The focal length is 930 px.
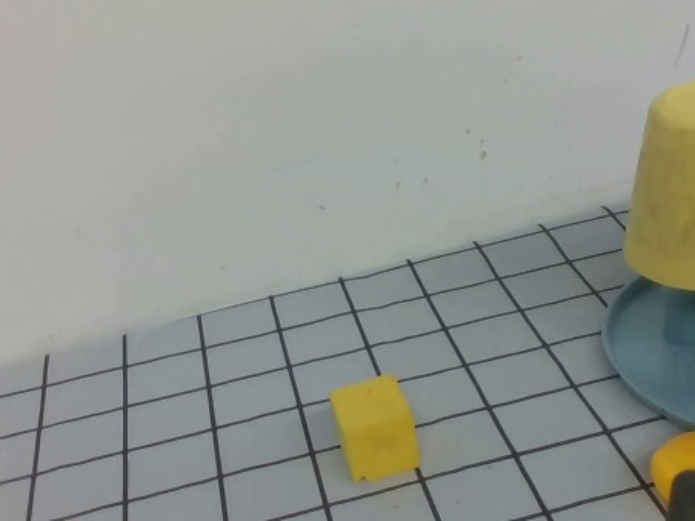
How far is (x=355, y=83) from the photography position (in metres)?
0.58

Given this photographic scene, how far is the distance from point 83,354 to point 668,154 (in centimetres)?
38.2

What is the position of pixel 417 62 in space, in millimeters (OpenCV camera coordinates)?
(44, -123, 588)

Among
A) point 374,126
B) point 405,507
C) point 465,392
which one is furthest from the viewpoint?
point 374,126

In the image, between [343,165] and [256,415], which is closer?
[256,415]

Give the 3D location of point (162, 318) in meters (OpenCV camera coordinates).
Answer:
(-0.124, 0.039, 0.632)

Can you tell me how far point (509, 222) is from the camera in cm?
66.2

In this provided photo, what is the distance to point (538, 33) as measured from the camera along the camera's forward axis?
0.60m

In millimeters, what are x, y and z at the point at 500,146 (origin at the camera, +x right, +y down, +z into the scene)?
(103, -77, 631)

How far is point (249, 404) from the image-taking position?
21.15 inches

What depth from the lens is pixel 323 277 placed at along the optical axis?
2.123ft

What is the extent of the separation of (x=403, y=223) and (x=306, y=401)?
166mm

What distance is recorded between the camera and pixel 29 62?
1.753 feet

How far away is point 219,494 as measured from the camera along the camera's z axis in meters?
0.47

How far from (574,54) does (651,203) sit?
18.6cm

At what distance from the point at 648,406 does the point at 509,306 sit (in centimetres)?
13.1

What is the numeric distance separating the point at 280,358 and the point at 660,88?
0.32 m

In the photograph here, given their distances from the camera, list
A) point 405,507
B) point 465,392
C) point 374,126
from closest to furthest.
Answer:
point 405,507, point 465,392, point 374,126

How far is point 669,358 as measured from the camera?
1.652 ft

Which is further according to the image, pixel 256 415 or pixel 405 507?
pixel 256 415

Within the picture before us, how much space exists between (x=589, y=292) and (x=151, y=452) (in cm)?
28.3

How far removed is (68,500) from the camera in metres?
0.49

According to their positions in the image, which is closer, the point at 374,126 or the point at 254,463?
the point at 254,463
